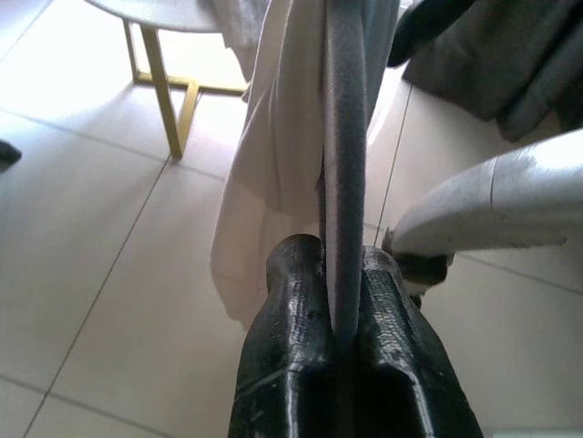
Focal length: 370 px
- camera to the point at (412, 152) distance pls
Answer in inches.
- 42.2 inches
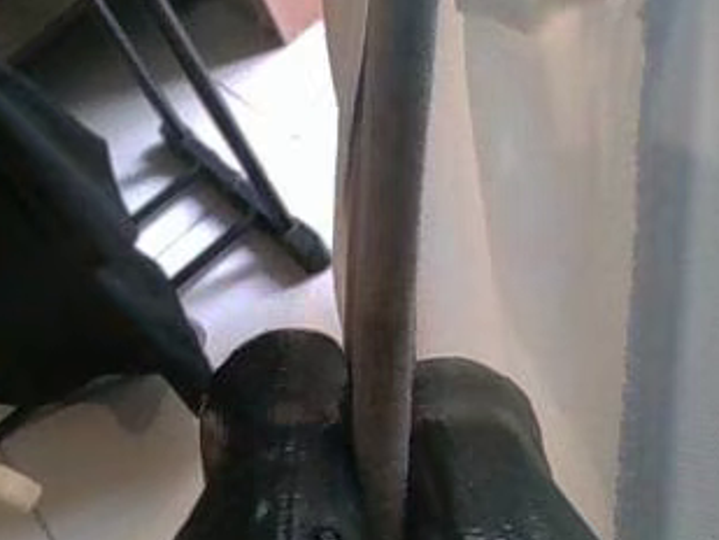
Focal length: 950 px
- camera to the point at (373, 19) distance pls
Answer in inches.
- 2.6 inches
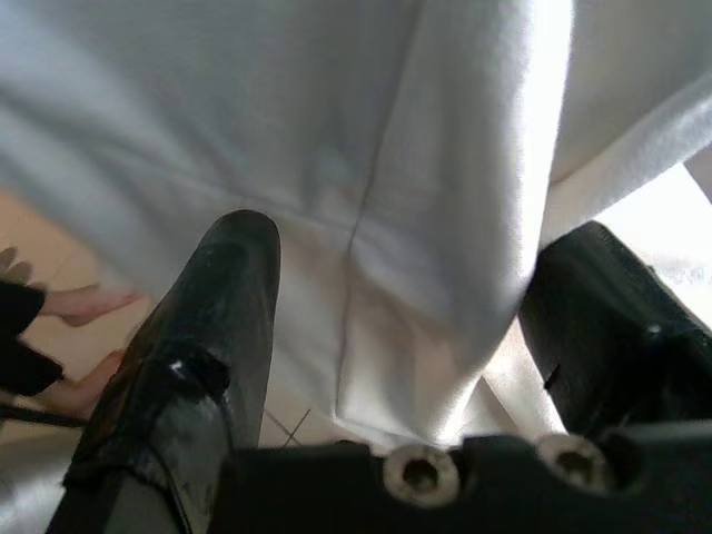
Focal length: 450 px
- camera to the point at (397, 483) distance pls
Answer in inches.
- 3.0 inches
